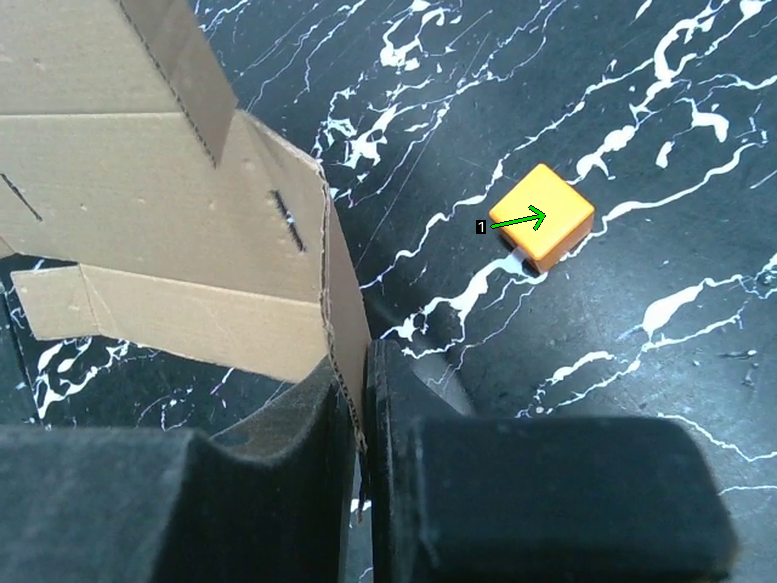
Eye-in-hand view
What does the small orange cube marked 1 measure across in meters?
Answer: Looks like 0.030 m.
